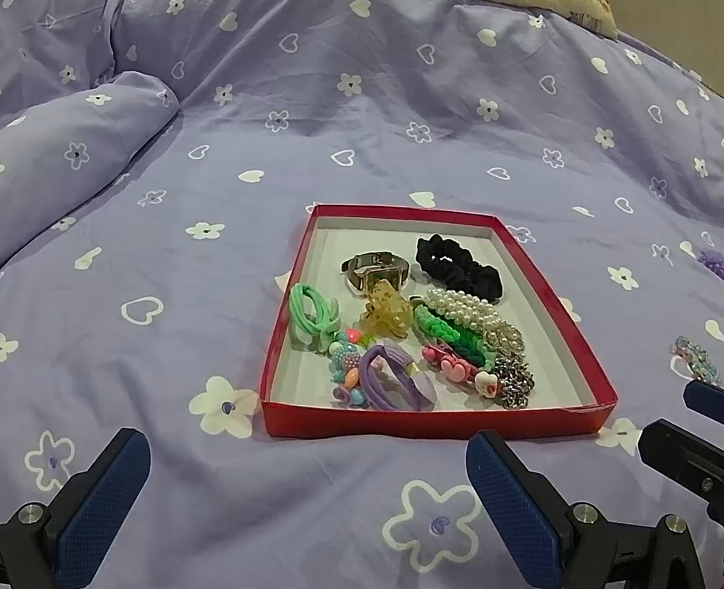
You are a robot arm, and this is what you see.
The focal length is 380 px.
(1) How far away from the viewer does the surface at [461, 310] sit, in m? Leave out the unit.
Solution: 0.264
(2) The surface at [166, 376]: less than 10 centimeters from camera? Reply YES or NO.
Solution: NO.
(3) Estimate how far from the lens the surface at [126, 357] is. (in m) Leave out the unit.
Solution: 0.225
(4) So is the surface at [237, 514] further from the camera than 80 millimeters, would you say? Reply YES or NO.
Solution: YES.
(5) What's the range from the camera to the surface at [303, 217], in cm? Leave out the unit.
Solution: 43.1
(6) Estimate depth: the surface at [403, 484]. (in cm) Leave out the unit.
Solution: 14.9
